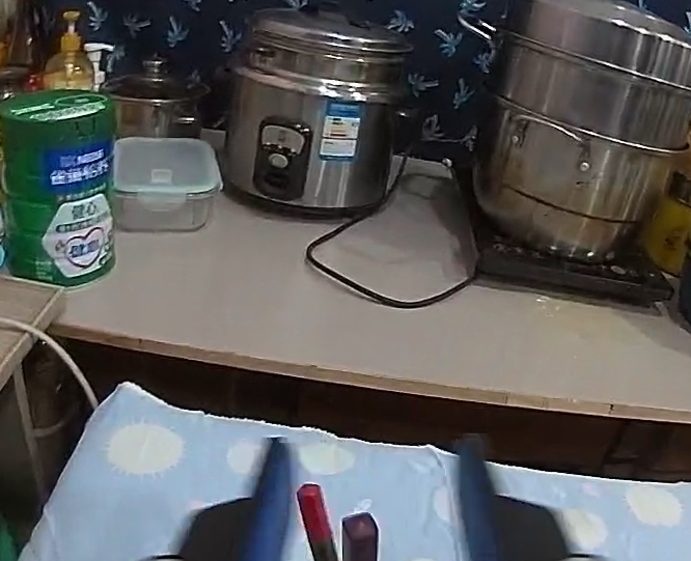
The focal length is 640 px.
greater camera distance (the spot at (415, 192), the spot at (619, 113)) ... the spot at (415, 192)
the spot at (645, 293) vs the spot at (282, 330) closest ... the spot at (282, 330)
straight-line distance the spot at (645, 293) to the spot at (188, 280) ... 0.579 m
